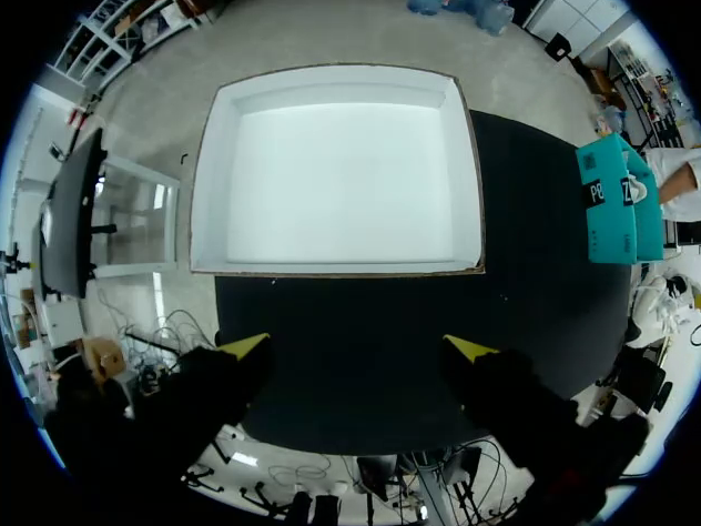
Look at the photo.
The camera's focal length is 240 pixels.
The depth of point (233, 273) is 0.256 m.
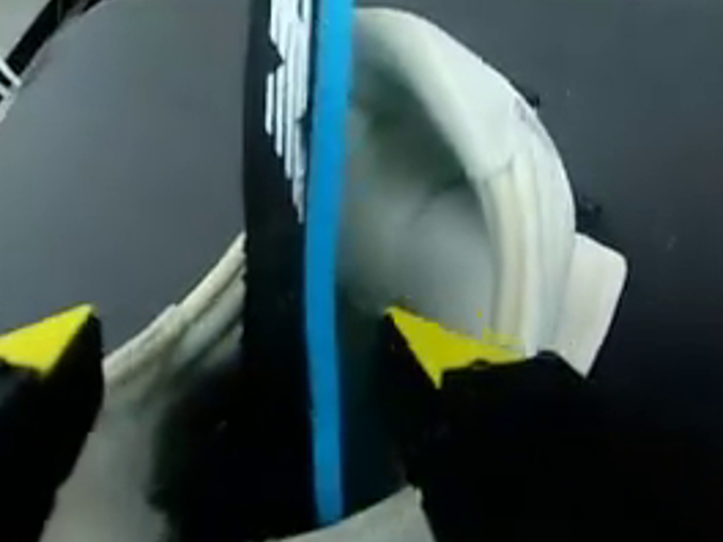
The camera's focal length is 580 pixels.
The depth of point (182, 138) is 0.330 m.
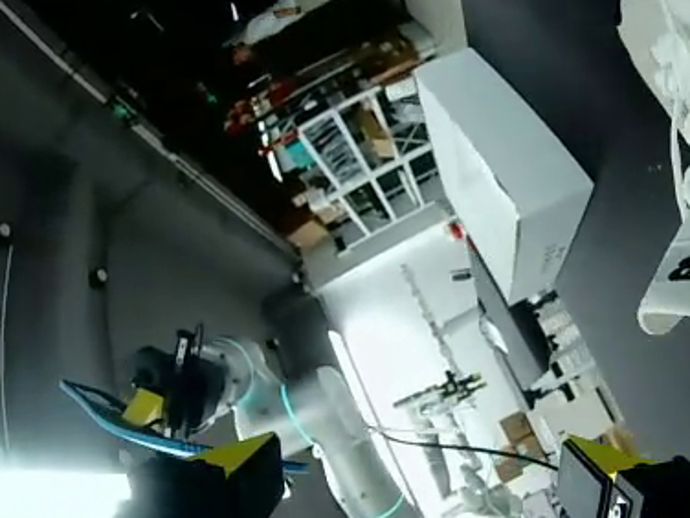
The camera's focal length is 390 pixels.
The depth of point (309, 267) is 5.561 m.
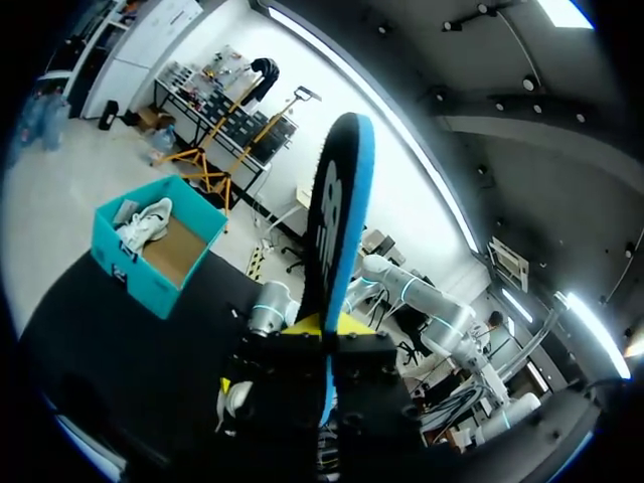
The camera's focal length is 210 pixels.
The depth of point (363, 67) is 2.209 m.
